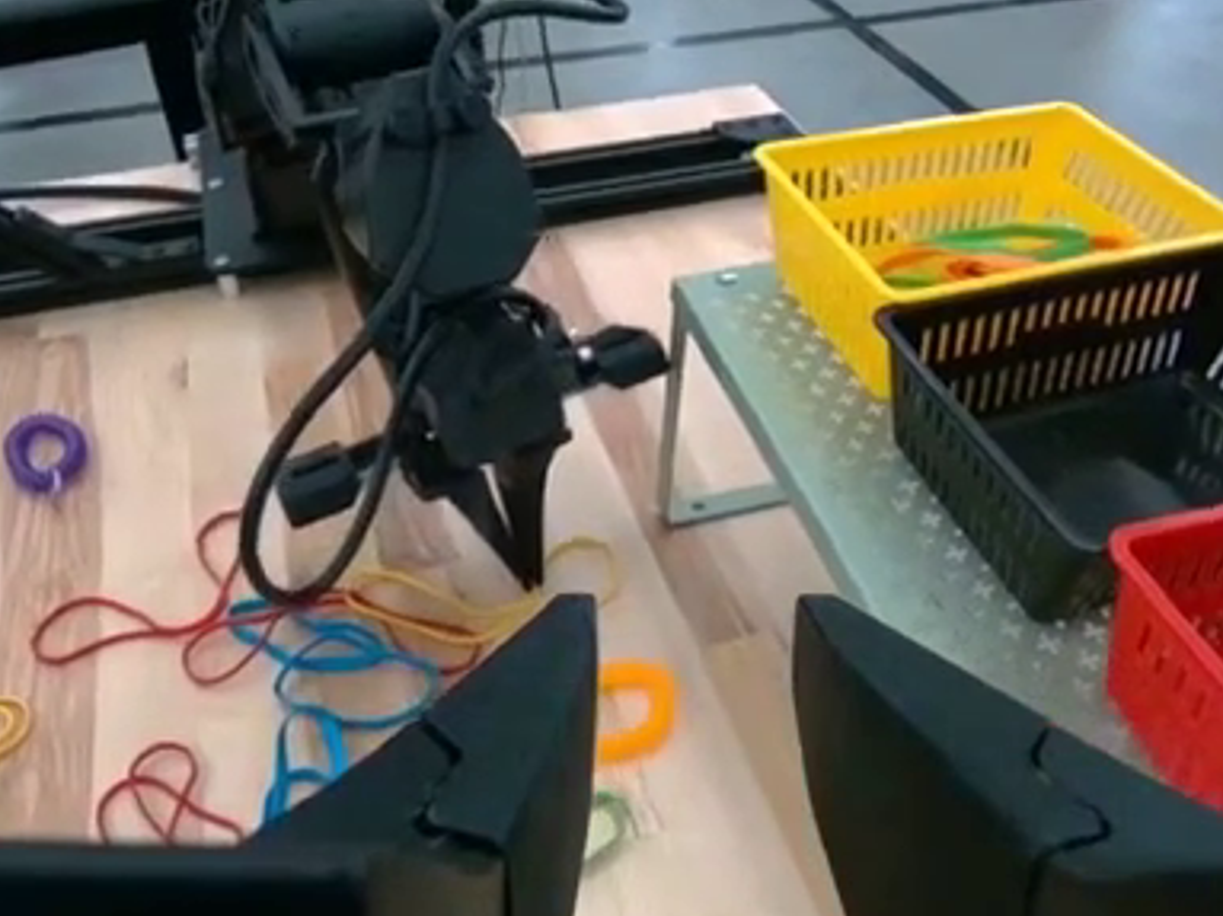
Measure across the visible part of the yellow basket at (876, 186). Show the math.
Real span: about 15.4 cm
Edges: (789, 287), (1125, 139)
Span in pixels = sqrt((1125 - 789)^2 + (287 - 139)^2) = 367 px
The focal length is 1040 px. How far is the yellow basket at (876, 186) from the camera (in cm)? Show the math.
Distance = focal length * real span / span in pixels = 1040 * 15.4 / 367 = 43.6 cm
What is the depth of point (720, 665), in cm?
47.0
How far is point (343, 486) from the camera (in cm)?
42.8
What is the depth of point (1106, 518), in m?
0.352
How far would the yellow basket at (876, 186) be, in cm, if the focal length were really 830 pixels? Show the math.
Distance = focal length * real span / span in pixels = 830 * 15.4 / 367 = 34.8 cm
